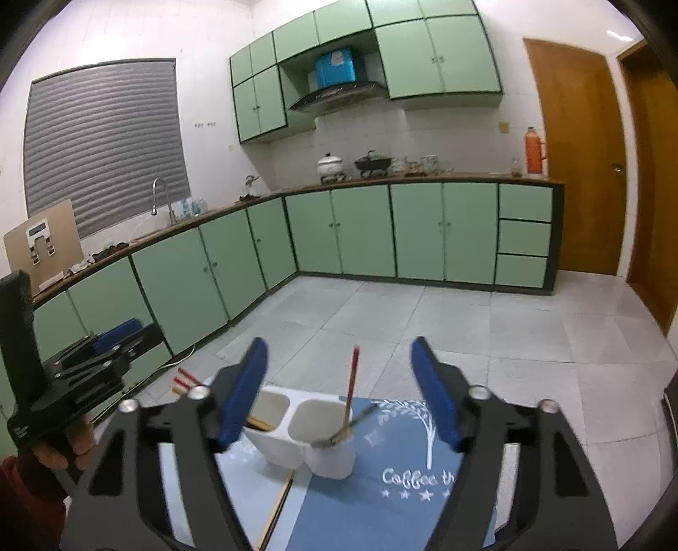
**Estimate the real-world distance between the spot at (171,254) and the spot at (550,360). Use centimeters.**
214.4 cm

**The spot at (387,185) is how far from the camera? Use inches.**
65.6 in

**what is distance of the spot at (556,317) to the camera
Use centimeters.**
117.6 cm

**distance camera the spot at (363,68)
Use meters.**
1.726 m

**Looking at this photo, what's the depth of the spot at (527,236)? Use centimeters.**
132.4 cm

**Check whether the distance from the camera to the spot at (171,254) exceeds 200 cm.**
no

